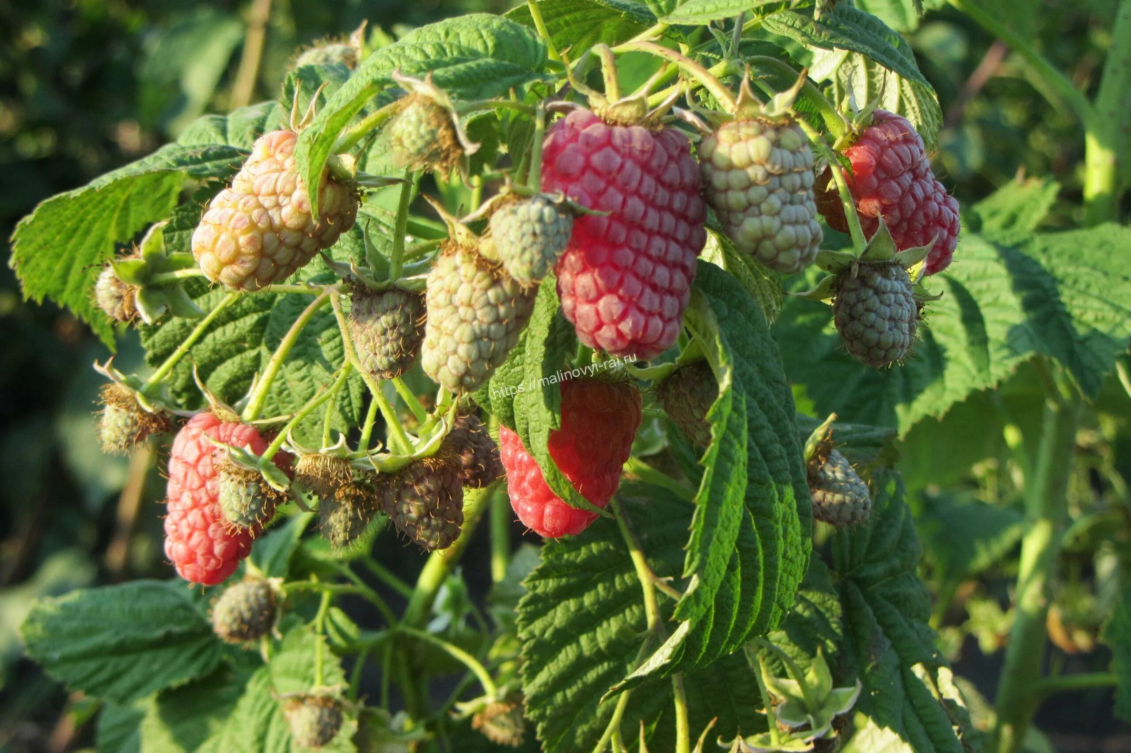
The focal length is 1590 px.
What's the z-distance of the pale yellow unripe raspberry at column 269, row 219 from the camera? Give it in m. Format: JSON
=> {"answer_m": 0.257}
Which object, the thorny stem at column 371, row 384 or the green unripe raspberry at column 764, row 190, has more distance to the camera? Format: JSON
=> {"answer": "thorny stem"}
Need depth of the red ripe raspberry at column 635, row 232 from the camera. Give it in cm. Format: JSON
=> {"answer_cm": 23.9}
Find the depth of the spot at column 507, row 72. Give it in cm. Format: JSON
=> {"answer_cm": 24.8}
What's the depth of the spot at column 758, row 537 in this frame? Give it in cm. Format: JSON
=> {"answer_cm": 25.5}
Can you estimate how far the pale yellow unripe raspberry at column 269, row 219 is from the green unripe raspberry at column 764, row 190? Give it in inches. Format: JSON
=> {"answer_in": 3.1}
